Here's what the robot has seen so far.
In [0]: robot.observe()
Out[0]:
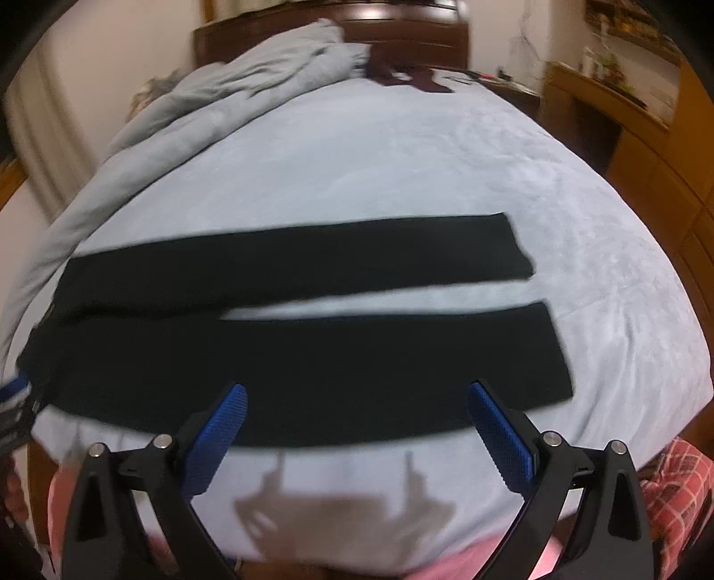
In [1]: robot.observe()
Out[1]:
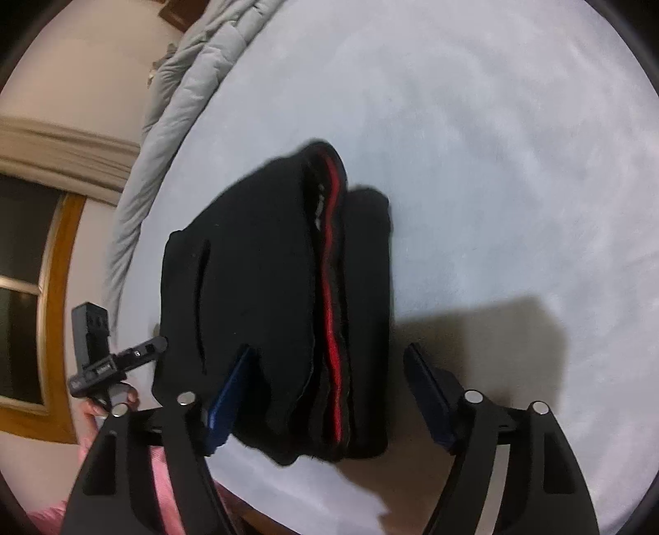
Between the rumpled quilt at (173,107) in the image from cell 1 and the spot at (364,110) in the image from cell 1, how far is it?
66.5 cm
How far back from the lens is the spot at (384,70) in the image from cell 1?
17.1 cm
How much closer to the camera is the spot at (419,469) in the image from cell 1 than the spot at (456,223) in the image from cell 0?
26.2 cm
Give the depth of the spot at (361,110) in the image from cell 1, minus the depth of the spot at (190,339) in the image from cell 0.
-9.9 cm
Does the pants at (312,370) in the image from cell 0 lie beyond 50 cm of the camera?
nope
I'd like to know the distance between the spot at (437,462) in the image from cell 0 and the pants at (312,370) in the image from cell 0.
14.7 cm
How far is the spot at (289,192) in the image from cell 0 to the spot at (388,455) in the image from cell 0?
43.4 cm
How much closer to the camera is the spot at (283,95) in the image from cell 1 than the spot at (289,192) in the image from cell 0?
18.1 cm
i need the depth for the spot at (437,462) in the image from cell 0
20.4 cm
